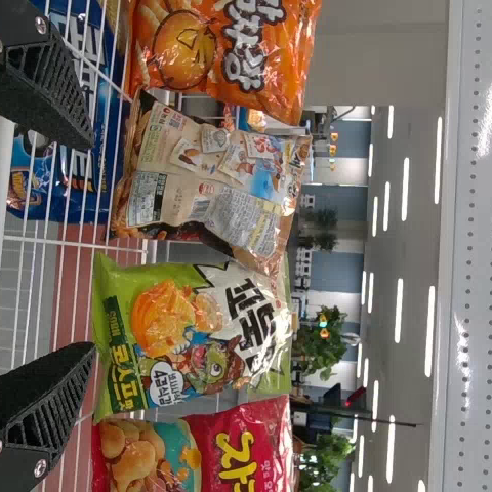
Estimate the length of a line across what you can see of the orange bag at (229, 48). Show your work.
Physical size ≈ 19.9 cm
Endpoints: (132, 31), (308, 63)
Size in the image = √((308 - 132)² + (63 - 31)²) = 179 px
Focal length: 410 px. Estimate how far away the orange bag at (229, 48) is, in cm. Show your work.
Distance = focal length × physical size / size in the image = 410 × 19.9 / 179 = 45.6 cm
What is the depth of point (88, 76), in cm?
42.5
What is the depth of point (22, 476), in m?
0.105
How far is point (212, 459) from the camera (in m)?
0.419
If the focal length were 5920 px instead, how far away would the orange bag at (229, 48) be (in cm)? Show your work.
Distance = focal length × physical size / size in the image = 5920 × 19.9 / 179 = 658.1 cm
